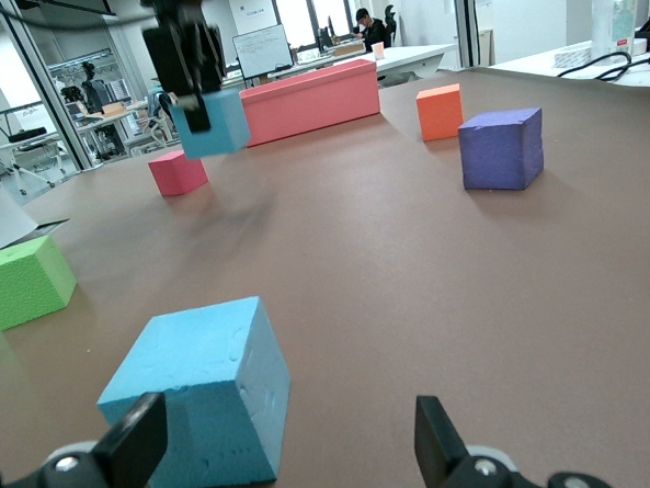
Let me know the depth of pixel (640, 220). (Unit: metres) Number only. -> 0.303
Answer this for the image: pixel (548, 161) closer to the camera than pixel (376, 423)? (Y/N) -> N.
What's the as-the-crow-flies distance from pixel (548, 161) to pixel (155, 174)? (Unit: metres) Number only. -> 0.587
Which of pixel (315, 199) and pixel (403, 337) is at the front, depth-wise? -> pixel (403, 337)
